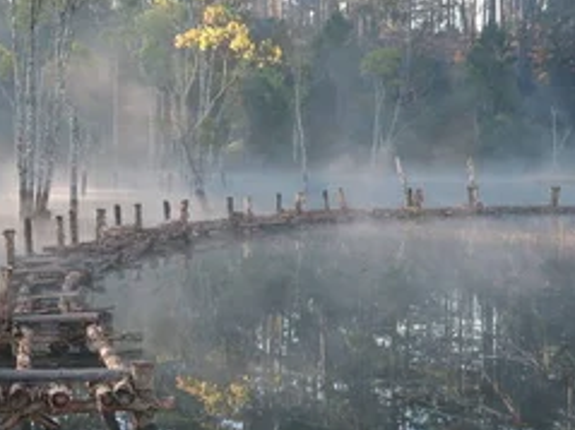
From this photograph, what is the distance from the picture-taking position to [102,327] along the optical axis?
1540cm

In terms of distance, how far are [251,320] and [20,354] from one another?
7.95 meters

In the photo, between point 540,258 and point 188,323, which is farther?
point 540,258

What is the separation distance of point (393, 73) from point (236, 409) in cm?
5066

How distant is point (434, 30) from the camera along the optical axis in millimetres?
75271

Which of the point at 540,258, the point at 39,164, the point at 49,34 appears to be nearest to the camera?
the point at 540,258

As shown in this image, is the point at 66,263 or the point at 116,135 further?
the point at 116,135

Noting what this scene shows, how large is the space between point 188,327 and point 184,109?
2679 centimetres

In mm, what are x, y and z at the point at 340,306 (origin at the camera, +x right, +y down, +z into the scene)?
(1133, 2022, 21885)

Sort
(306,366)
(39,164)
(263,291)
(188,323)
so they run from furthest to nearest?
(39,164) > (263,291) > (188,323) > (306,366)

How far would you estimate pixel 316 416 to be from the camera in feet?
43.7

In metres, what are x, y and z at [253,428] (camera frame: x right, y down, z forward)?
(-0.45, 2.78, 12.71)

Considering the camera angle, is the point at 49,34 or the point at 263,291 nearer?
the point at 263,291

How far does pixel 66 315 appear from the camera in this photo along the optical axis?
16.0 meters

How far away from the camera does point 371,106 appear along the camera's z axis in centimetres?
6713

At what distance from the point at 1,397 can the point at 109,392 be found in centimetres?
122

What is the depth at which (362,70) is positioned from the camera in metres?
63.9

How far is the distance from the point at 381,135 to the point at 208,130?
18.8 m

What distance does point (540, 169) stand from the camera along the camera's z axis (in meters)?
65.1

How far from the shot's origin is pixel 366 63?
57796mm

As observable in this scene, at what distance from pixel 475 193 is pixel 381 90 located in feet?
59.6

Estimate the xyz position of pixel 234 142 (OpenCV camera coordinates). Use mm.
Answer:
(-3150, -4223, 56871)

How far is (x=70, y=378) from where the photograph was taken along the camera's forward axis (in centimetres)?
1161
